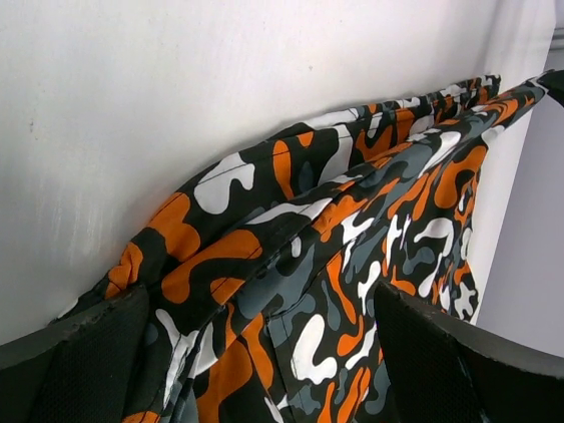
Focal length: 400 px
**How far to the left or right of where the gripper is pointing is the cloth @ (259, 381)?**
left 0.002 metres

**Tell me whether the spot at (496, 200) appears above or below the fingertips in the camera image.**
above

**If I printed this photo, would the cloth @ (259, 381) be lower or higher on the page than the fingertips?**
lower

